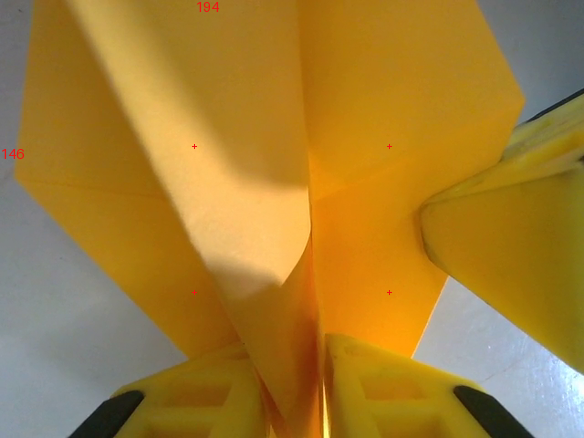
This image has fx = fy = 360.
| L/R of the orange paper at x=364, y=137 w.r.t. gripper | right |
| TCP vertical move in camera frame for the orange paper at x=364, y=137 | up |
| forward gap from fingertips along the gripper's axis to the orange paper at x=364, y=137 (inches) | 0.9 |
